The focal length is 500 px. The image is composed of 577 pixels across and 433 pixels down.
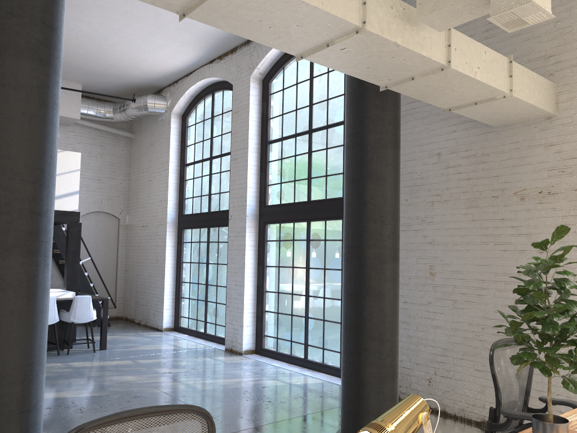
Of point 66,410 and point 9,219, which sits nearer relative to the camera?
point 9,219

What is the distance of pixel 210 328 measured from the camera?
976 centimetres

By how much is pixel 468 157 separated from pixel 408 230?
1.08 meters

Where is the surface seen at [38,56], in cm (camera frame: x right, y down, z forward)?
(-136, -91, 272)

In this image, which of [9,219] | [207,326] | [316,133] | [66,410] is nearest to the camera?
[9,219]

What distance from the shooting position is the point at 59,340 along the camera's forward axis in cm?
841

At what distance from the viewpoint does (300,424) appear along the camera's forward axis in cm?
491

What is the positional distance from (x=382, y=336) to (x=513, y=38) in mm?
3227

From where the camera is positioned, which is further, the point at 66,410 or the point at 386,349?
the point at 66,410

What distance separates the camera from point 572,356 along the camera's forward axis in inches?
92.3

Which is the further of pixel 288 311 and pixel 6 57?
pixel 288 311

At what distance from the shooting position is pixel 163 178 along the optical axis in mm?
11081

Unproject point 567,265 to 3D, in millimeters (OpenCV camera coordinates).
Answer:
(2497, 372, 4469)

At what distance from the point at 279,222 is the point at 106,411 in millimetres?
3986

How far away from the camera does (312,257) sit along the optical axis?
24.9 ft

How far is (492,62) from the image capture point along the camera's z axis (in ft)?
12.8

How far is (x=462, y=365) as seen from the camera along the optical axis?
521cm

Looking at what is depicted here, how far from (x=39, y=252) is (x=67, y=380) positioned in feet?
14.5

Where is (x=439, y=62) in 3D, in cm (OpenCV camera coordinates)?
(105, -112, 345)

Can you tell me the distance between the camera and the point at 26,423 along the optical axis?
2637 mm

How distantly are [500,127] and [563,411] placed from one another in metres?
2.73

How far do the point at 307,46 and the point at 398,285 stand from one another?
2.36 metres

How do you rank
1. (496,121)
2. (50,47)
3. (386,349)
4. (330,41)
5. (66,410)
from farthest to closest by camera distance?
(66,410) → (496,121) → (386,349) → (330,41) → (50,47)
